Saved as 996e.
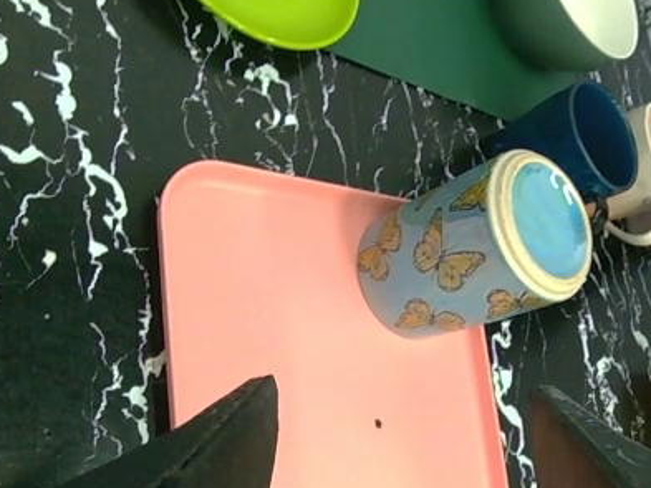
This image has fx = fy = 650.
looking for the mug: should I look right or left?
right
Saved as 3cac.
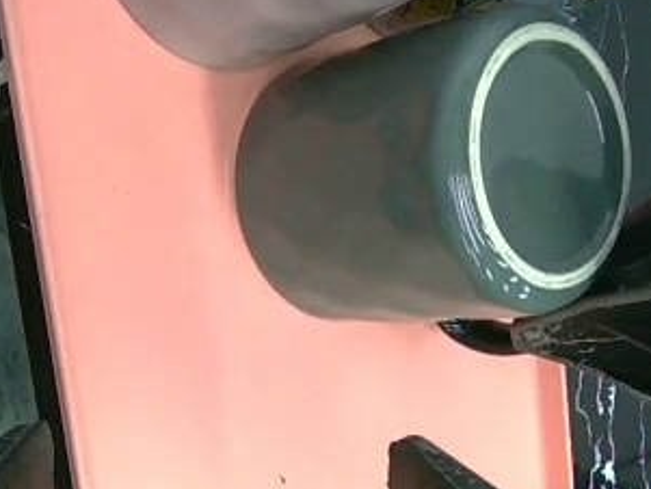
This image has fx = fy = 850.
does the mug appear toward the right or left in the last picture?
right
